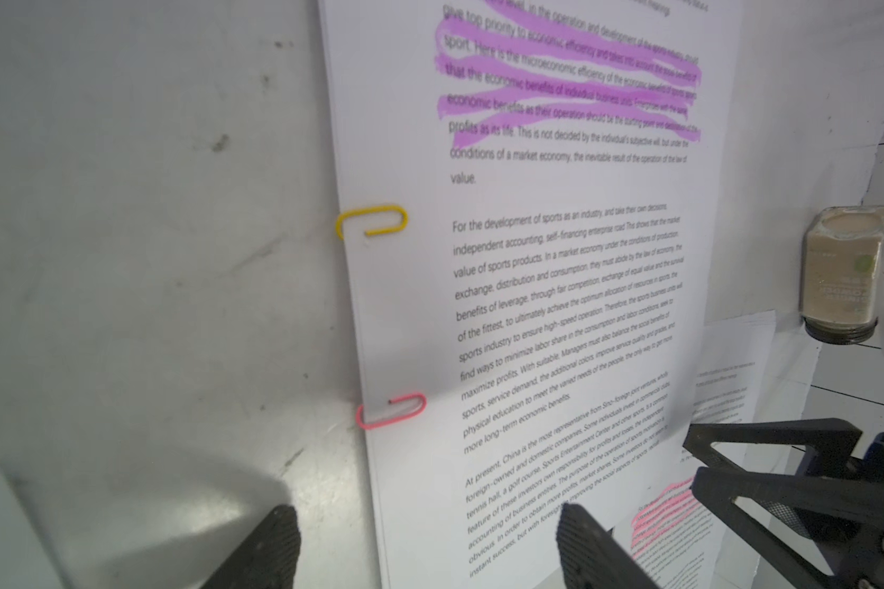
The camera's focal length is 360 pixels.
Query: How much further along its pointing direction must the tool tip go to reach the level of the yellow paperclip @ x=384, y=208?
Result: Approximately 3.5 centimeters
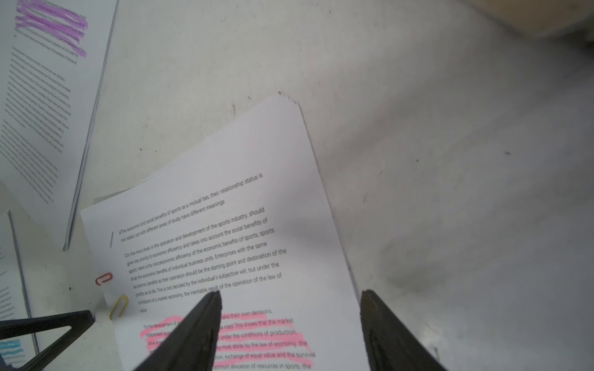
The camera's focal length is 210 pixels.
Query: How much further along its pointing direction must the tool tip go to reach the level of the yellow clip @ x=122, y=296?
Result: Approximately 5.9 centimeters
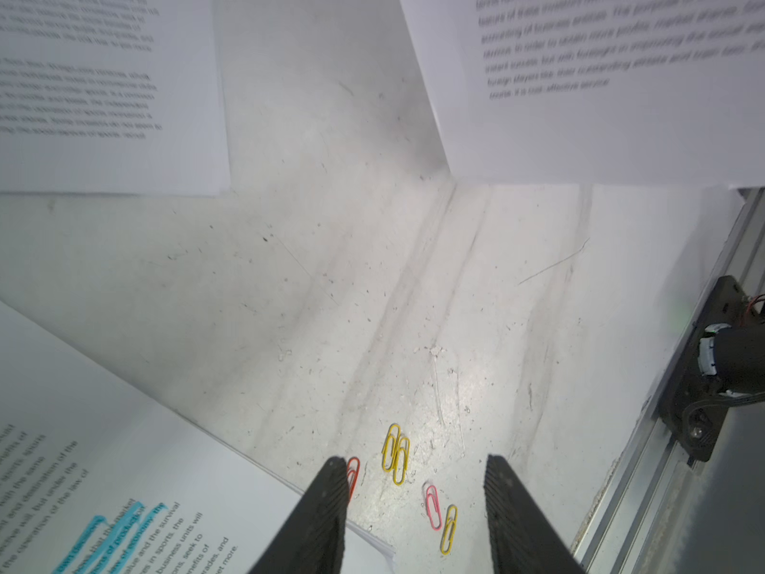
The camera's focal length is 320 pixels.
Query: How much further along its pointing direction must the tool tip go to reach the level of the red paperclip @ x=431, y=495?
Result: Approximately 7.4 centimeters
